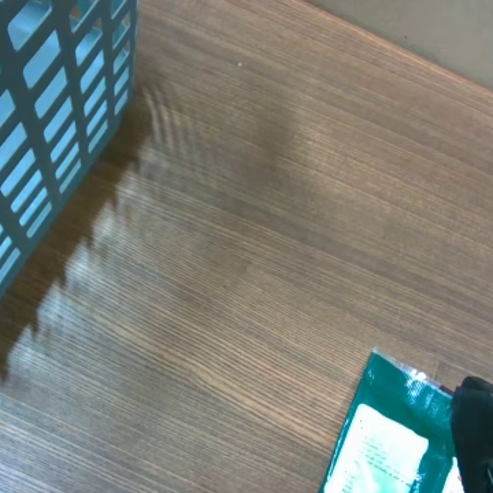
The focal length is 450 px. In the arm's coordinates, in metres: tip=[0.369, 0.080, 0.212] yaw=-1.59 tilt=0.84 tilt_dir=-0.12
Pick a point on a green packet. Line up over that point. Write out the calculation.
Green packet: at (393, 453)
Where the gripper would land: (187, 416)
Gap right in the image ≈ 0.140 m
Gap up in the image ≈ -0.024 m
Image right, in the arm's axes = (cos(yaw), sin(yaw)) = (cos(-1.59), sin(-1.59)) = (-0.019, -1.000)
Image up, in the arm's axes = (-sin(yaw), cos(yaw)) = (1.000, -0.019)
Move = gap right × image right + gap up × image up = 0.140 × (-0.019, -1.000) + (-0.024) × (1.000, -0.019) = (-0.027, -0.140) m
New position = tip + move = (0.369, 0.080) + (-0.027, -0.140) = (0.342, -0.060) m
Length of the move = √((-0.027)² + (-0.140)²) = 0.143 m
Lined up before the move (within 0.02 m)? 0.143 ≥ 0.02, so no
